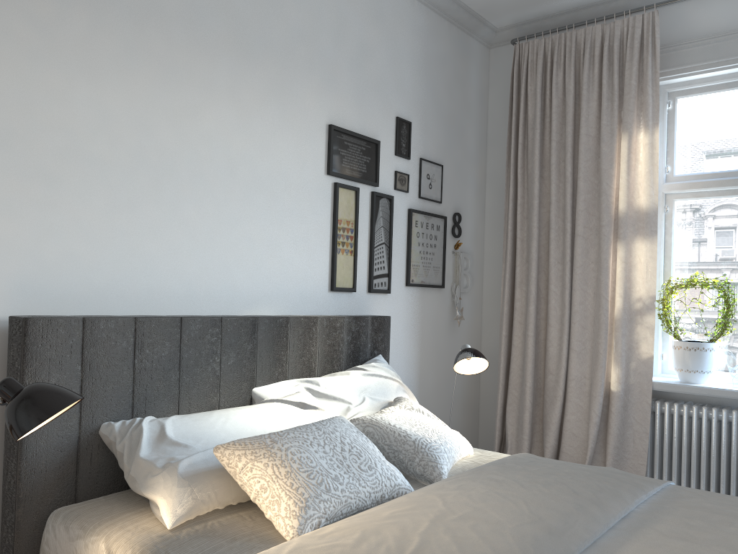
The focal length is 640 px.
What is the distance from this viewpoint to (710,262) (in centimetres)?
337

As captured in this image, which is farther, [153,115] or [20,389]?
[153,115]

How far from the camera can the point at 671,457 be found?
3.29 metres

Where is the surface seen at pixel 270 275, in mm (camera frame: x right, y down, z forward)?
(-410, -53, 2665)

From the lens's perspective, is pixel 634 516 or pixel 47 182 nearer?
pixel 634 516

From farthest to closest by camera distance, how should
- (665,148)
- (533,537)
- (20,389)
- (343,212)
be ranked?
(665,148)
(343,212)
(533,537)
(20,389)

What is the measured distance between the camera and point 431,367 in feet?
11.9

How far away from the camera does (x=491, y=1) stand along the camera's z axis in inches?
142

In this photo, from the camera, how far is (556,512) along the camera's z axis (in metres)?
1.61

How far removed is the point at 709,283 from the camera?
337cm

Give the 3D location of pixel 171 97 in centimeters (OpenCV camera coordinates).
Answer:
(-70, -68, 228)

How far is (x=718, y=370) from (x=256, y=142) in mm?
2604

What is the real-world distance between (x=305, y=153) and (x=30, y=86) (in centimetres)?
116

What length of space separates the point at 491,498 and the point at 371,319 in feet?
4.49

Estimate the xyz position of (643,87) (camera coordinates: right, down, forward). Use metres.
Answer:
(1.41, -1.03, 3.28)

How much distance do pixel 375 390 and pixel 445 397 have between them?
3.97 feet

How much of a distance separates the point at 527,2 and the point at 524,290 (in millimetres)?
1619

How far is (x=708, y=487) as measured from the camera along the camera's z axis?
3181mm

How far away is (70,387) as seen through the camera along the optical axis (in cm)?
185

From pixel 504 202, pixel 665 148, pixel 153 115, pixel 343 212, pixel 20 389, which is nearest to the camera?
pixel 20 389

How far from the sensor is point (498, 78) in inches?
160

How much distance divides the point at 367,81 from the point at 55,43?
5.06ft
